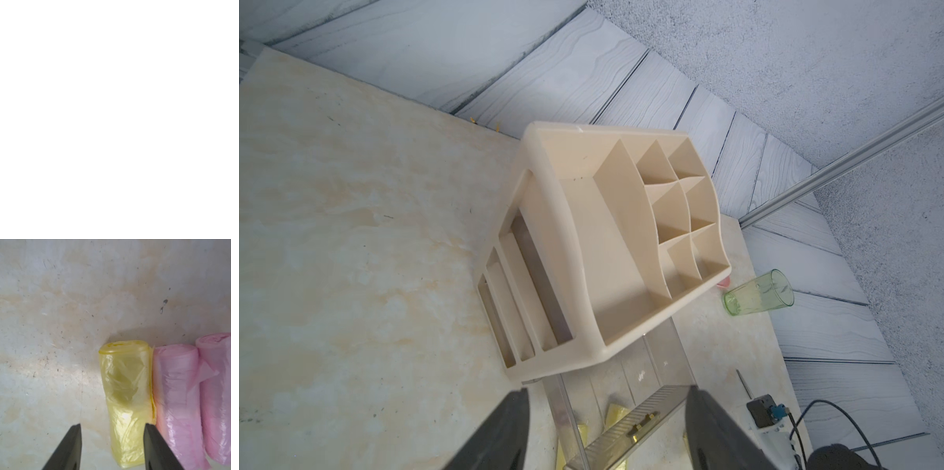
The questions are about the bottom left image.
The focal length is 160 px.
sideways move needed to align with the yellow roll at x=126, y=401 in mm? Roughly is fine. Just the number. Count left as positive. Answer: -9
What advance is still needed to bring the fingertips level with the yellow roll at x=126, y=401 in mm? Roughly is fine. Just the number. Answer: 27
